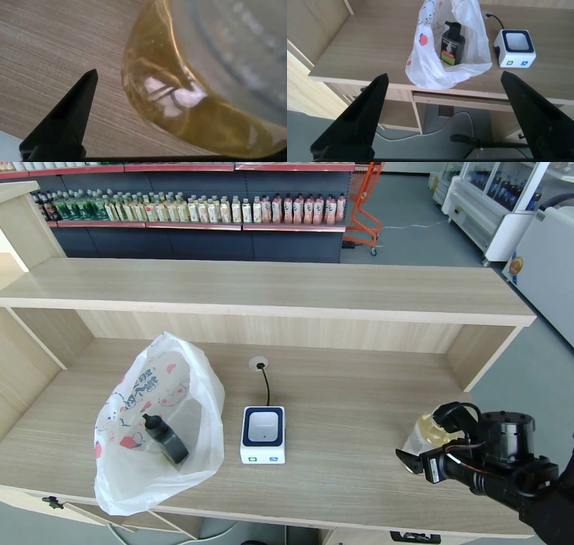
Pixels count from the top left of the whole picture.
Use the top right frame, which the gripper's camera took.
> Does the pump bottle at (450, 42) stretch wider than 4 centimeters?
yes
